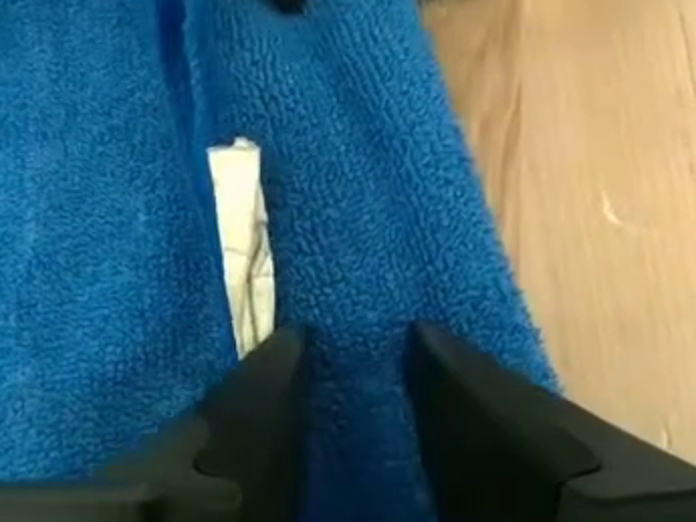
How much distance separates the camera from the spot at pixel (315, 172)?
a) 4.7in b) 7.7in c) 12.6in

a

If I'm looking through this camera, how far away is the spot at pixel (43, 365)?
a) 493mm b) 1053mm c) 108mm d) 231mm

c

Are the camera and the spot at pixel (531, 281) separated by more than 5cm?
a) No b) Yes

b

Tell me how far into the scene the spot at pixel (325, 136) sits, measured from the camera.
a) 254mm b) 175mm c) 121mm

c

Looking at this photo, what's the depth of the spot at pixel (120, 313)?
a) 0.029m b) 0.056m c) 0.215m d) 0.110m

d

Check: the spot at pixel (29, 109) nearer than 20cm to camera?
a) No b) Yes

b

